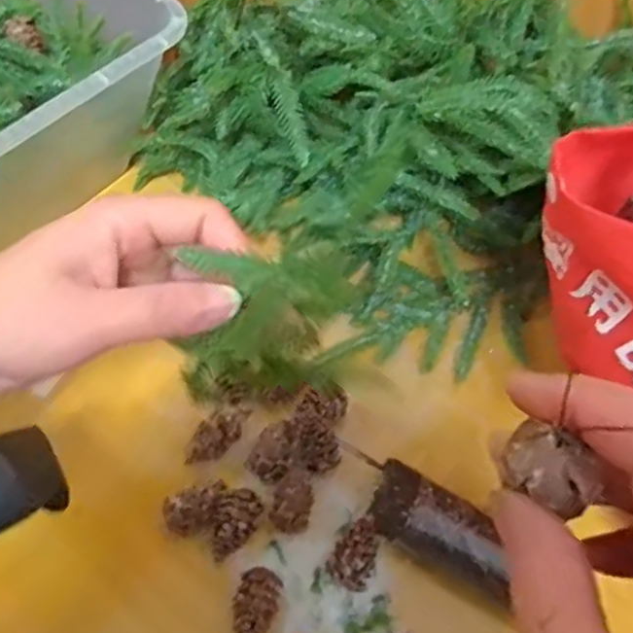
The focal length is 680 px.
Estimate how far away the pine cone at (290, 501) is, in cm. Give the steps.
Edges: (299, 469), (284, 533)
Real span ≈ 3.5 cm
Apparent span = sqrt((299 - 284)^2 + (533 - 469)^2) = 66 px
Distance from the camera = focal length * real span / apparent span = 680 * 3.5 / 66 = 36.1 cm
